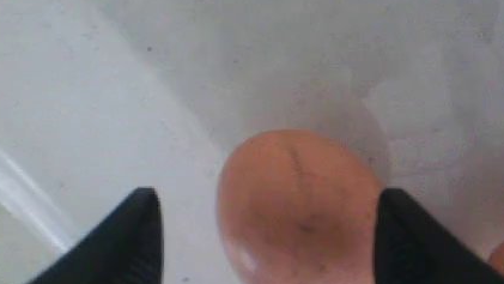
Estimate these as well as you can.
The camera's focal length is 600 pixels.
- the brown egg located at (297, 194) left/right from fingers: Right by 0.7 centimeters.
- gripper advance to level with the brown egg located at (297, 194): 2.3 centimeters.
